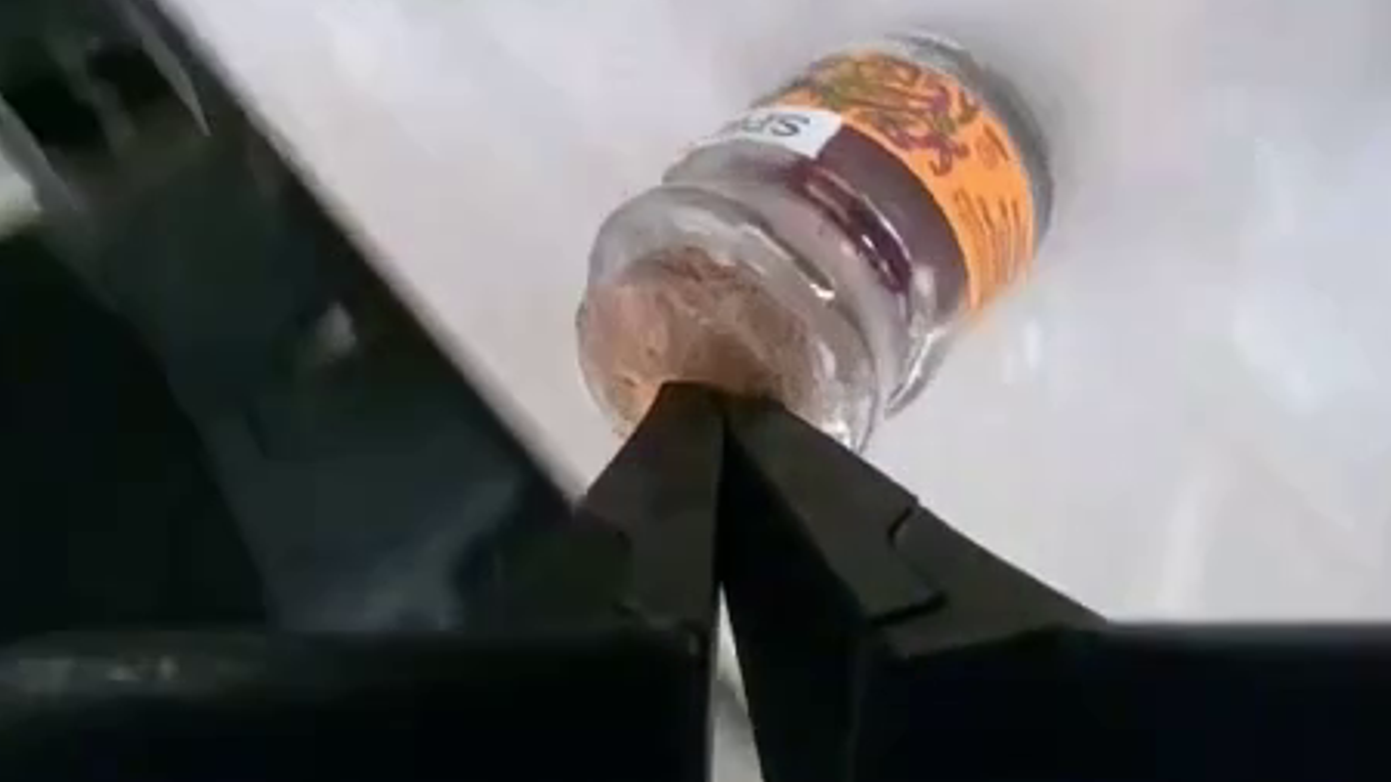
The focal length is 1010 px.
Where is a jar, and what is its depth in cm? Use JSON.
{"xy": [826, 245], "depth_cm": 11.8}
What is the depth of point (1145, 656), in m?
0.035
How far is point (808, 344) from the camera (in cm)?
11.1
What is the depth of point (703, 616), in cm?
6.1
